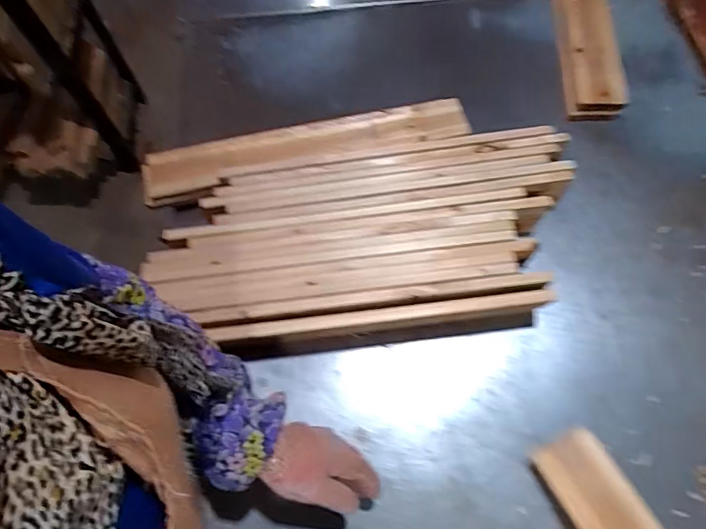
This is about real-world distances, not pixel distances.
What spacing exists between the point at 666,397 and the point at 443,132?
1.572 feet

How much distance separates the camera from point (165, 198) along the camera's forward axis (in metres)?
0.711

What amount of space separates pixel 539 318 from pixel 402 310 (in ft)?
0.702

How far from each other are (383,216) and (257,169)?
7.68 inches

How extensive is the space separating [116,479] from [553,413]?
1.805 ft

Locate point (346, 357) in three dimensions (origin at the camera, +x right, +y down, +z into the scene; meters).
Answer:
(-0.009, 0.130, 0.679)

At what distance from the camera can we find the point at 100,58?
1.492m

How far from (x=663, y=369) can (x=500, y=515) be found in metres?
0.298

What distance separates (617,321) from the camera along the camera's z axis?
27.05 inches

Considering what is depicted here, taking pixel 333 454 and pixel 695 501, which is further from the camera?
pixel 695 501

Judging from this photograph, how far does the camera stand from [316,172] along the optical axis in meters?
0.697

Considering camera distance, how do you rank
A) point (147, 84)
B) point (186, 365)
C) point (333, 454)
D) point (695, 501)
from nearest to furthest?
point (186, 365)
point (333, 454)
point (695, 501)
point (147, 84)

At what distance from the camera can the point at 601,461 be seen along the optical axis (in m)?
0.572

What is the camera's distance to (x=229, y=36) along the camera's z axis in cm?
92.7

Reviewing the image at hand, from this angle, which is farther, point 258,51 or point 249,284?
point 258,51

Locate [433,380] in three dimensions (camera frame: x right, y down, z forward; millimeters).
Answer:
(110, 159, 669)

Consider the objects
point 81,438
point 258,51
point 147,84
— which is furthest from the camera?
point 147,84

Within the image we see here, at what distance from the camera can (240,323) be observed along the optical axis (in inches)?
24.00

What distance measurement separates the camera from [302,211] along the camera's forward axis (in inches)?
26.51

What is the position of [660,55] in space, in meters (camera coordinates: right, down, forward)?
(0.532, -0.361, 0.842)

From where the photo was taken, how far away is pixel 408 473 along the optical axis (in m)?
0.616

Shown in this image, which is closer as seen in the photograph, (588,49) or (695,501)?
(695,501)

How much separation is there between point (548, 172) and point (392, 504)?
0.489 meters
